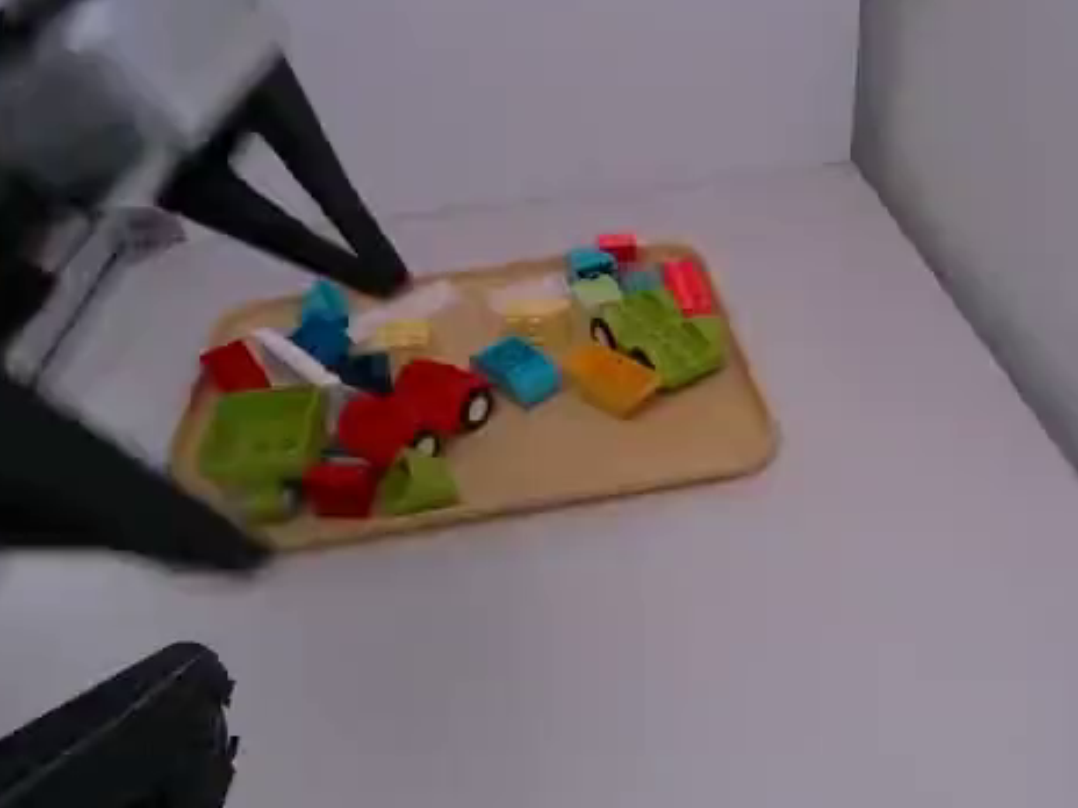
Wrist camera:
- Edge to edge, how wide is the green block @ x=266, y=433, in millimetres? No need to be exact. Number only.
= 72
